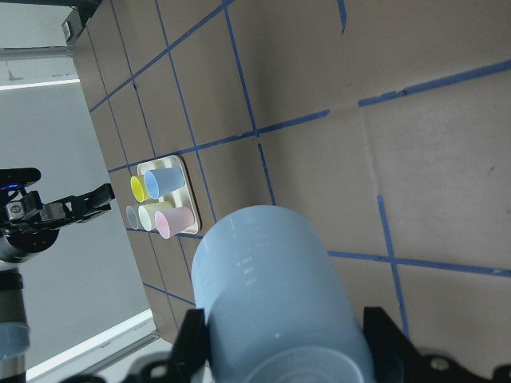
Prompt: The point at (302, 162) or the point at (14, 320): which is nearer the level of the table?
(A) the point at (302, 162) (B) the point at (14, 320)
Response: (A) the point at (302, 162)

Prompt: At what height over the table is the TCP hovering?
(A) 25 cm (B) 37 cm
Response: (B) 37 cm

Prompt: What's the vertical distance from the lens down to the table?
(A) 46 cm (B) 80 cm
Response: (A) 46 cm

